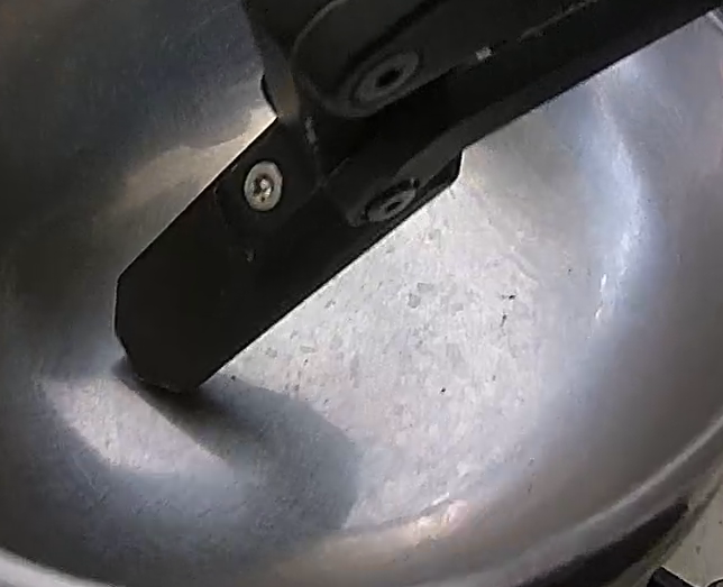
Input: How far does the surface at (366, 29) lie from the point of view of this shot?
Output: 6.6 centimeters.
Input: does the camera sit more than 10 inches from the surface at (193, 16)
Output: No.
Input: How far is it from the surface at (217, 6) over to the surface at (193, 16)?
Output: 0.4 centimeters.
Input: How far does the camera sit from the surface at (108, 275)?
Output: 13.4 centimeters.
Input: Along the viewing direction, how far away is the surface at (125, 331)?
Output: 12.7 centimeters.
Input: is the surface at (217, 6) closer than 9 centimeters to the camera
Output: No.
